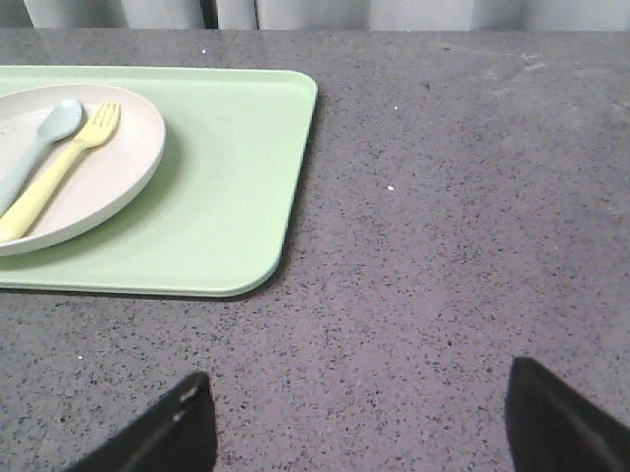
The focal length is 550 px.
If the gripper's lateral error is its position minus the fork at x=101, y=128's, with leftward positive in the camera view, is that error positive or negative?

Negative

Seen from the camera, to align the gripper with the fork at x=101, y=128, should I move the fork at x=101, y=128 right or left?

Right

